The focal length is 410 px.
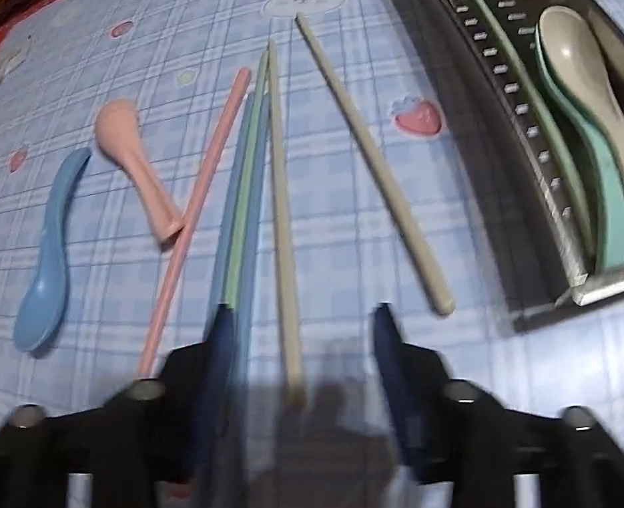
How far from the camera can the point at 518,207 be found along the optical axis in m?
0.172

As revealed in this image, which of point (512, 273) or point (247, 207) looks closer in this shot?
point (512, 273)

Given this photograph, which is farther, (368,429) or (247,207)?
(247,207)

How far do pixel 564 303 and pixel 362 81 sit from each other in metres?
0.162

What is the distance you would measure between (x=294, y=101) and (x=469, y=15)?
0.444 ft

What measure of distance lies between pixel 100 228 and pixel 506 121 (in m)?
0.227

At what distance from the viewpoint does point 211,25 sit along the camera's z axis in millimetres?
286

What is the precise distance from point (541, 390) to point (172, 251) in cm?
18.8

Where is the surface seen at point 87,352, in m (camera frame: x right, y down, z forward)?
(-0.122, 0.057, 0.197)

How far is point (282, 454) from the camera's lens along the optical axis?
15.7cm

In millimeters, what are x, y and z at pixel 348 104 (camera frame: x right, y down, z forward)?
(21, -82, 215)

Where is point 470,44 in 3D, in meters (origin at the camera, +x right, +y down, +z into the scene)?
(0.076, -0.096, 0.163)

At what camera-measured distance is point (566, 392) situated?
137 mm

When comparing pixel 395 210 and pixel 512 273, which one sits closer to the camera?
pixel 512 273

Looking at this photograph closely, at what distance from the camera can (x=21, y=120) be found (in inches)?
12.37

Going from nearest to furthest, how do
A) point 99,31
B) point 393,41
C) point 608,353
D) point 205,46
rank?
point 608,353 → point 393,41 → point 205,46 → point 99,31

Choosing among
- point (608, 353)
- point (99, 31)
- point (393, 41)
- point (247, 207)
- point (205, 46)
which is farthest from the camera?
point (99, 31)

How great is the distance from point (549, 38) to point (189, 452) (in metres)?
0.238

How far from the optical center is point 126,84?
0.283 m

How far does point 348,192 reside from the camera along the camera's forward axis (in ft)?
0.645

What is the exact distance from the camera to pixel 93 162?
25.5 cm

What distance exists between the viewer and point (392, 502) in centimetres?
13.9

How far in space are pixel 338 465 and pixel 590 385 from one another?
108 mm
